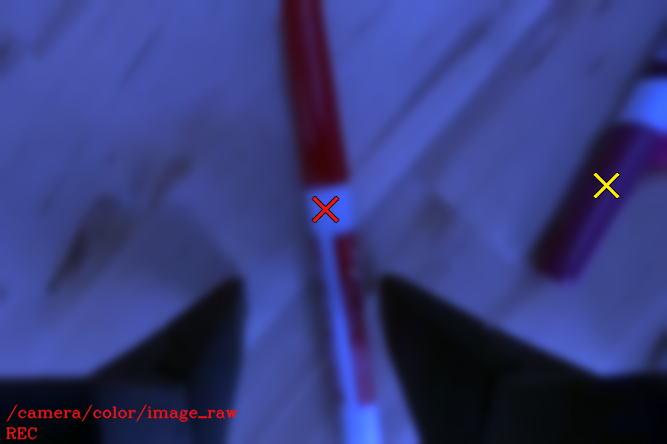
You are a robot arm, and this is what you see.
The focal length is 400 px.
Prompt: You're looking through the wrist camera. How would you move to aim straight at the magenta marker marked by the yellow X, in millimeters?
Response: 77 right, then 28 up

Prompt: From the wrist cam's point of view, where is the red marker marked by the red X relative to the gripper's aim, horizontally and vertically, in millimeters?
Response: 1 right, then 23 up

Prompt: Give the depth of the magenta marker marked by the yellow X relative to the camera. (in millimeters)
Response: 107

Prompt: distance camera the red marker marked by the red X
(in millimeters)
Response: 101

